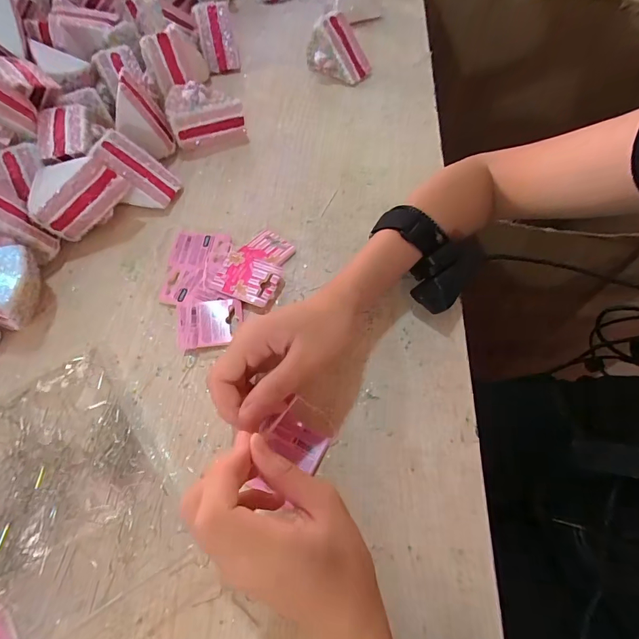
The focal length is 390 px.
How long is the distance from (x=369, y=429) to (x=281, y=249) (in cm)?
20.2

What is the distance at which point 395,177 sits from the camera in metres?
0.462

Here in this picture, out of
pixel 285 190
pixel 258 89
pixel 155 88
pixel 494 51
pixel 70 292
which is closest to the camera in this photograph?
pixel 70 292

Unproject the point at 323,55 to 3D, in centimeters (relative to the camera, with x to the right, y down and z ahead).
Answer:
(0.6, -36.1, 53.3)

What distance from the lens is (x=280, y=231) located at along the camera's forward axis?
421 millimetres

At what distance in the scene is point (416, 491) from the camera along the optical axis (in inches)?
11.21

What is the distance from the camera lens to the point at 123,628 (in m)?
0.248

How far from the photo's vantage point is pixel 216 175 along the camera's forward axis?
470mm

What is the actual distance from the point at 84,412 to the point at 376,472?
0.240 metres

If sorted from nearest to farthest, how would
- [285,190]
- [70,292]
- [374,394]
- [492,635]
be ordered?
[492,635], [374,394], [70,292], [285,190]

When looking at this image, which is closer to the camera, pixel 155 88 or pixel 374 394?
pixel 374 394

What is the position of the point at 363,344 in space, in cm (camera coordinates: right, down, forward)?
(3.9, 2.2, 34.7)

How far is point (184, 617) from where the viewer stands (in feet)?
0.821

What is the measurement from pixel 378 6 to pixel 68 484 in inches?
30.70

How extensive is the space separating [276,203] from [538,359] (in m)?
0.625

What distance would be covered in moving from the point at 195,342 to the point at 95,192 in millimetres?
188

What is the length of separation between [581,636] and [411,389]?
0.810 ft

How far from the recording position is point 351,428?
31.0 cm

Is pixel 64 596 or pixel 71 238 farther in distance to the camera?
pixel 71 238

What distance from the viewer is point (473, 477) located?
0.941 feet

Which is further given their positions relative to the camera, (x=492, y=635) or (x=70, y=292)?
(x=70, y=292)

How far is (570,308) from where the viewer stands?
611mm

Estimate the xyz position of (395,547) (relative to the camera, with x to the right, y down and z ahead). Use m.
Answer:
(0.052, 0.156, 0.268)
